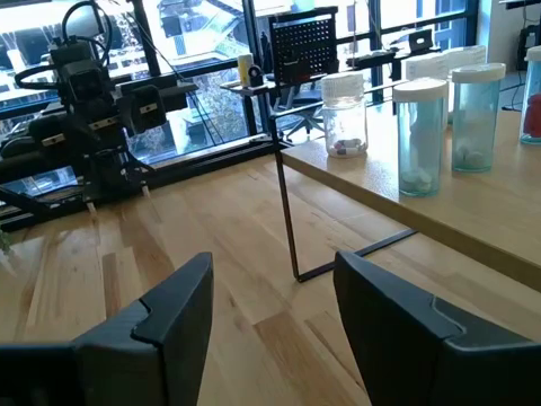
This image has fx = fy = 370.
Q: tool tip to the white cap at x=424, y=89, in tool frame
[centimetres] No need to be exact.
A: right: 8 cm, up: 4 cm, forward: 10 cm
